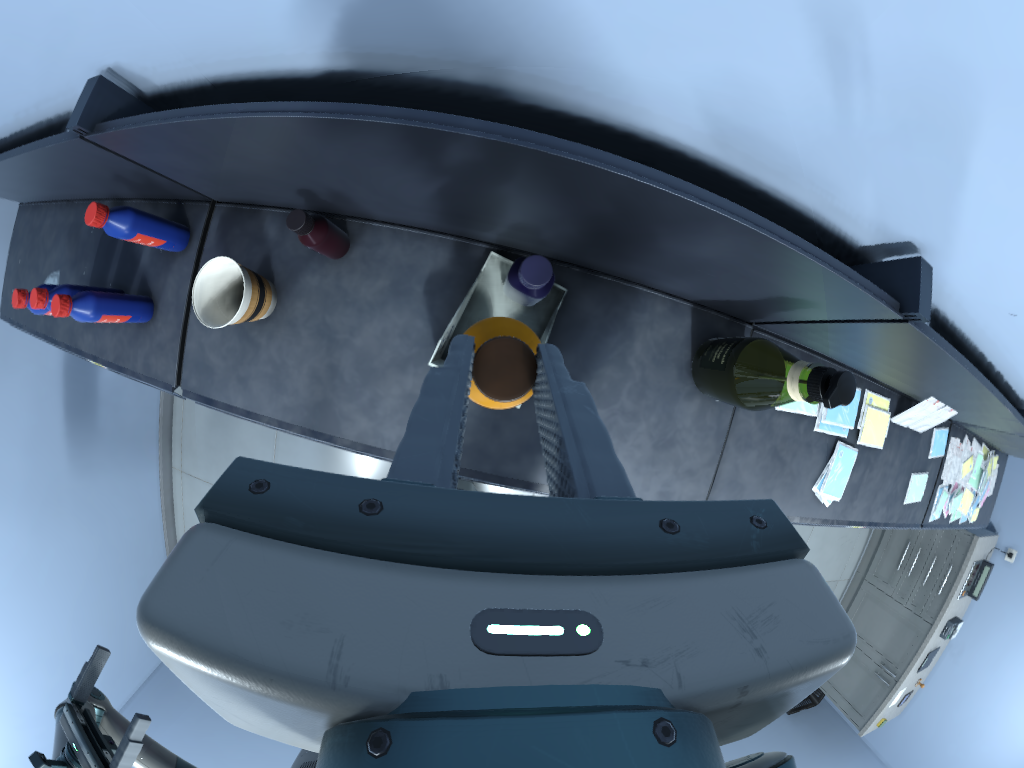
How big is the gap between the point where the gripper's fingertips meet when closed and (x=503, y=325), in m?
0.034

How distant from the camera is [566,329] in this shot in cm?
54.3

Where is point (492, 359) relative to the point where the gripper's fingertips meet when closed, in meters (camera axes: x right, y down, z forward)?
(-0.005, 0.000, -0.018)

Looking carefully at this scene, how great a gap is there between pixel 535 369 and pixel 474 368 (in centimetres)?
2.9

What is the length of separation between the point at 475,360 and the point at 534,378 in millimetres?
29

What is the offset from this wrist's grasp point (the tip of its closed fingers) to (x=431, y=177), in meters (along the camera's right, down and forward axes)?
(-0.068, -0.172, 0.116)

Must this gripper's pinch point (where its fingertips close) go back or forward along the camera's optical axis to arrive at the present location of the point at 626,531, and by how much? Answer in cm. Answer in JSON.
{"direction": "back", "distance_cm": 13.6}

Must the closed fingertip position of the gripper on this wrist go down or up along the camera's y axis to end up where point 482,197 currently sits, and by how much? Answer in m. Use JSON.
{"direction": "up", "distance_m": 0.165}

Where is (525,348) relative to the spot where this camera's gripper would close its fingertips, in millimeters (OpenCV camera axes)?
(11, -5, -17)

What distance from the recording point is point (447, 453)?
0.354 feet

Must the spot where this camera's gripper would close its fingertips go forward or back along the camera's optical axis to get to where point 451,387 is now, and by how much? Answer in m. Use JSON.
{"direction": "back", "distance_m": 0.065}

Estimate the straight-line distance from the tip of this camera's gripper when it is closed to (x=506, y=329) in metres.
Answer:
0.030

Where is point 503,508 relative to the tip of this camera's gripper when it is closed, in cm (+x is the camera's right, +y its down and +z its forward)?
(0.3, 3.6, -13.3)

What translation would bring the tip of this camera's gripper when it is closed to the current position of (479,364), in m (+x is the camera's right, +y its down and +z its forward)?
(-0.011, 0.003, -0.018)

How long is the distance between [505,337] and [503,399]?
0.097ft

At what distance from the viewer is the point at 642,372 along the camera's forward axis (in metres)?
0.557

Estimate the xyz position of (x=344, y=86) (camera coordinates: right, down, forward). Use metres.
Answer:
(-0.164, -0.292, 0.297)

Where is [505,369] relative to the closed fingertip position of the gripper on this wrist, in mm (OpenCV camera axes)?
(1, 5, -17)

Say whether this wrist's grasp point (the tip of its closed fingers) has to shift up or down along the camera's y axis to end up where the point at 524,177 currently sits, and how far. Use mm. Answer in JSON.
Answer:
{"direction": "up", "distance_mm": 150}

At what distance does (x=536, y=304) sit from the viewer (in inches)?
21.06
